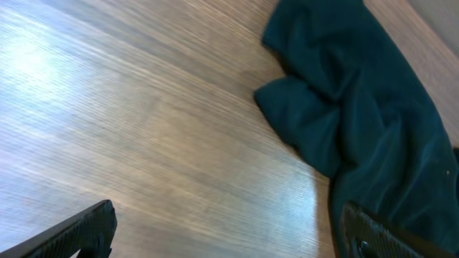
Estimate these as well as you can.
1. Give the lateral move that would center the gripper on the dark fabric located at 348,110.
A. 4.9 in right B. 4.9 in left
A
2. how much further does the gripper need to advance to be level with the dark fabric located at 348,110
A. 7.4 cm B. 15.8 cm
B
